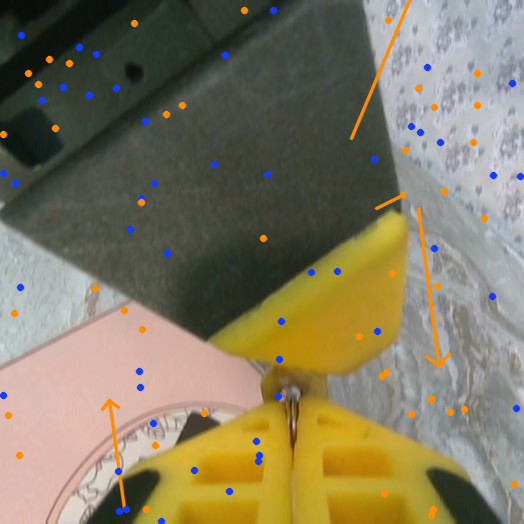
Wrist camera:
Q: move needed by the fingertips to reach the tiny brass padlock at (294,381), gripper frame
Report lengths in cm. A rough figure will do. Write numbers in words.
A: Right: zero centimetres; up: one centimetre; forward: zero centimetres
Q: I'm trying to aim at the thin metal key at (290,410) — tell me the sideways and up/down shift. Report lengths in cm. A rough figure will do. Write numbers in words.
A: Left: zero centimetres; up: one centimetre
